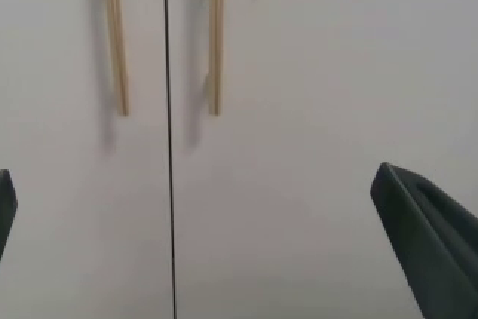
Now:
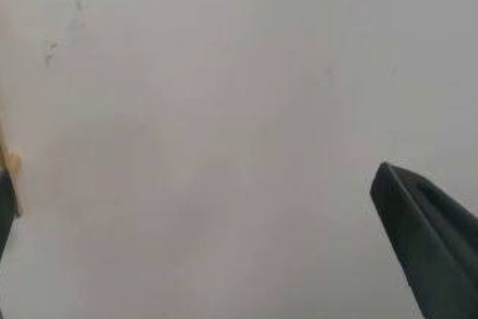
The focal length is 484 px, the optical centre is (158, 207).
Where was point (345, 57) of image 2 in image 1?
[474, 6]
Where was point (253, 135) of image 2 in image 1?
[399, 62]
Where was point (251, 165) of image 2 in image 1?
[394, 86]
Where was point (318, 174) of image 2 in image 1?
[441, 96]
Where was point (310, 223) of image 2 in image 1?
[429, 136]
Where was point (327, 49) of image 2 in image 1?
[462, 0]
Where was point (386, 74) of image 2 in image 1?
out of view
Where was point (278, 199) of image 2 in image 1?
[409, 114]
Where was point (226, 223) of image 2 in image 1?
[367, 131]
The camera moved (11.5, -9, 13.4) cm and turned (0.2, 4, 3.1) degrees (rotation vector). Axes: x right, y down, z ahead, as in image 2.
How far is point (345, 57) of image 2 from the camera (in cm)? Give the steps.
Match in image 1: (474, 6)
Lens distortion: too large to triangulate
Estimated depth ≈ 26.8 cm
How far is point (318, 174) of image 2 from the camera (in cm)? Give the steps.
Match in image 1: (441, 96)
Lens distortion: small
Corrected for the turn = (441, 96) rotated by (-0.2, -4, -3.1) degrees = (391, 88)
Disparity in y = 88 - 174 = -86 px
Pixels from centre = 88 - 207 = -119 px
Depth = (focal length · move down - pixels from centre · move ahead) / disparity = (484 · (-9) - (-119) · 13.4) / (-86) = (-4356 - (-1594.6)) / (-86) = -2761.4 / (-86) = 32.1 cm
